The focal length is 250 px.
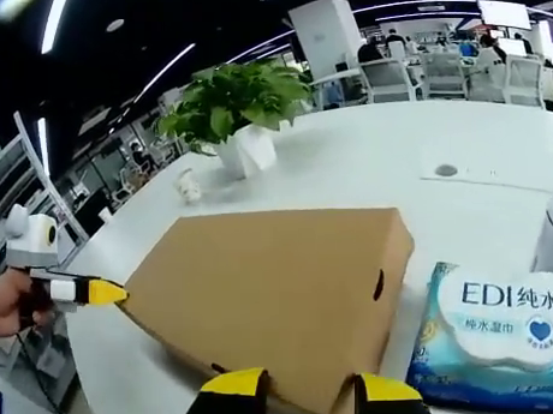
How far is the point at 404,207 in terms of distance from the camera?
1.037 feet

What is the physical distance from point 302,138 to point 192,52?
5.93 meters

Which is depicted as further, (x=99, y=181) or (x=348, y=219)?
(x=99, y=181)

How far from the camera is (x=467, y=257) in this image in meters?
0.21

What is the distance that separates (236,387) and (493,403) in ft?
0.56

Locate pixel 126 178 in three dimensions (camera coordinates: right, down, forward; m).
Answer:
(-2.941, -0.689, 4.354)

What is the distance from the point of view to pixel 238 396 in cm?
7.4

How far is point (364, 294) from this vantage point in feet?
0.39

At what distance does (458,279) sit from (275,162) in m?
0.57

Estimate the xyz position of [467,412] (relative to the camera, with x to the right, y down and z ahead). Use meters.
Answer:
(0.132, 0.140, 0.094)

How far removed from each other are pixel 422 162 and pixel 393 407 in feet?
1.42

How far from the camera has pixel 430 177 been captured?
1.151 feet

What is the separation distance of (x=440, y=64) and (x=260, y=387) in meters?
3.18

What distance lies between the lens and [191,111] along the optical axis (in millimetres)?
545

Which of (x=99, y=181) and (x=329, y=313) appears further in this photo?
(x=99, y=181)

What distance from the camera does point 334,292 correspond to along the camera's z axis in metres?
0.13

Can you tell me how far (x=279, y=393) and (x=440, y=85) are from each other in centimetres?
312.6

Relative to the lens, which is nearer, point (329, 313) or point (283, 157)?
point (329, 313)

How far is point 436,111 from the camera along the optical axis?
624 millimetres

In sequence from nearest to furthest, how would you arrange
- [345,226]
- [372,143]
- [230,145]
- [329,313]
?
[329,313]
[345,226]
[372,143]
[230,145]

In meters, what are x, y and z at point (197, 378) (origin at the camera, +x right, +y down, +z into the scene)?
(-0.092, 0.177, 0.217)

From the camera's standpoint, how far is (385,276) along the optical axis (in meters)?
0.13

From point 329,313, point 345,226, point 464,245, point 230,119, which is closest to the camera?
point 329,313
